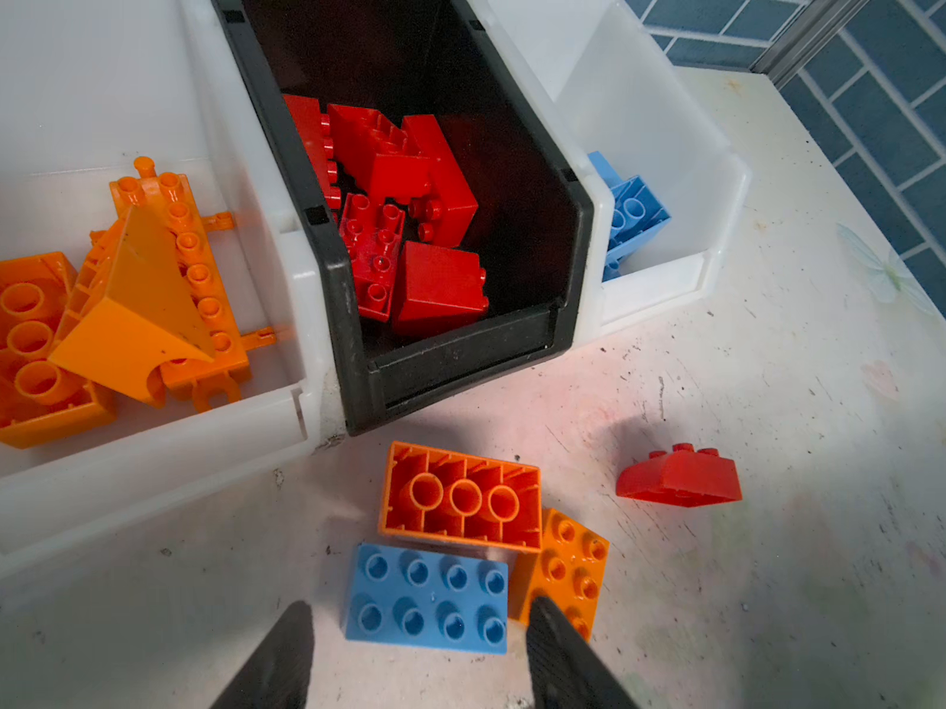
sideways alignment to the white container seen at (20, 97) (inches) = 6 to the left
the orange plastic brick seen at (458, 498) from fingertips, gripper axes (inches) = 1 to the right, then 1 down, then 2 forward
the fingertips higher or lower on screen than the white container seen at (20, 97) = lower
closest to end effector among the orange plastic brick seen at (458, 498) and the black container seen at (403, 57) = orange plastic brick
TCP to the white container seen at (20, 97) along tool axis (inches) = 5
